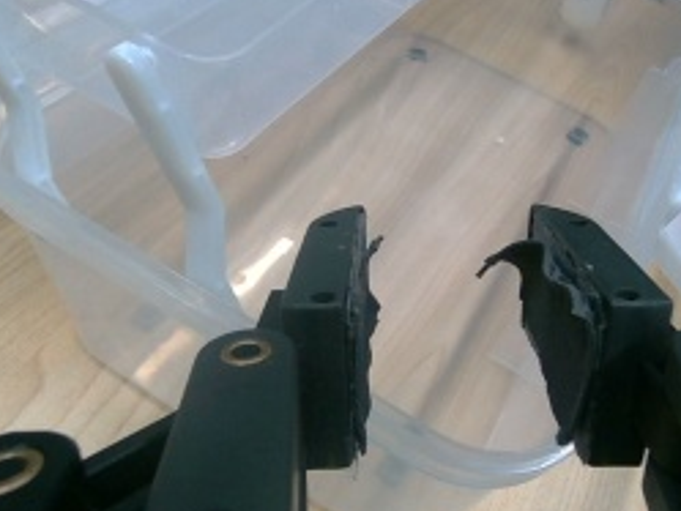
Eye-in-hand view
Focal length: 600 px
Seen from the camera, which is farther off, the surface at (99, 72) or the surface at (436, 405)?
=> surface at (436, 405)
What depth does the camera see the surface at (324, 107) at, in m? Digits only.
=> 0.354
Between the surface at (496, 102) and the surface at (679, 504), which is further from where the shot was taken?
=> surface at (496, 102)
Compute the norm of the vector from the surface at (679, 504) to the surface at (324, 107). Use m. Digits only.
=> 0.313
